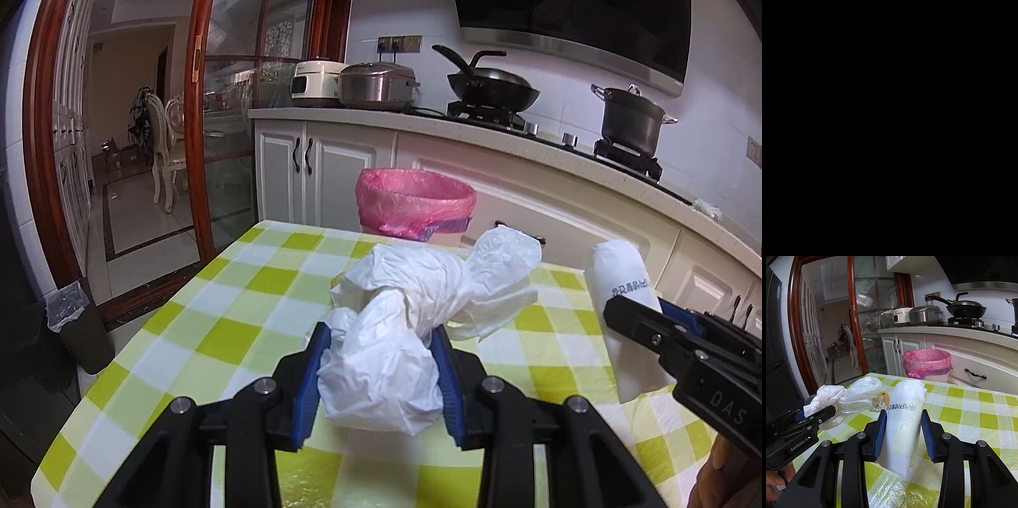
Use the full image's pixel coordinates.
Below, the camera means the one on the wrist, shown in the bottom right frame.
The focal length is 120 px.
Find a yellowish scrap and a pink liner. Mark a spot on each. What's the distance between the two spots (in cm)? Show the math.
Yellowish scrap: at (881, 400), depth ≈ 33.5 cm
Pink liner: at (926, 362), depth ≈ 48.0 cm
Offset across the image ≈ 20.6 cm
Depth offset = 48.0 − 33.5 = 14.5 cm
Distance = √(offset across the image² + depth offset²) = √(20.6² + 14.5²) = 25.2 cm
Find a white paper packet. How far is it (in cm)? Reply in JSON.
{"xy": [904, 411], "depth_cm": 10.8}
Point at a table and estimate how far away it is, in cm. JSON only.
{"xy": [989, 421], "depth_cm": 25.0}
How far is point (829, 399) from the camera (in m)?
0.159
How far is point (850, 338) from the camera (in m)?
2.334
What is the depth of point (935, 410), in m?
0.328
